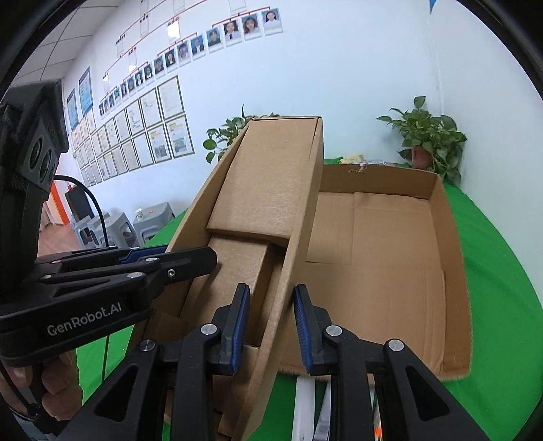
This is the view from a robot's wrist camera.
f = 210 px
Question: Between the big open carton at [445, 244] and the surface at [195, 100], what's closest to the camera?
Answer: the big open carton at [445, 244]

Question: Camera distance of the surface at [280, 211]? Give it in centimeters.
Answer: 15.3 centimeters

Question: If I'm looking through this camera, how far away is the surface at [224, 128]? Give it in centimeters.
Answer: 129.5 centimeters

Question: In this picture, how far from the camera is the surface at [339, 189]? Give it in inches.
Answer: 17.1 inches

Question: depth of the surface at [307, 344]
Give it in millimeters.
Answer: 74 millimeters

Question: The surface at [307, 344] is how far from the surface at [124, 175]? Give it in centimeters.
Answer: 256.1 centimeters

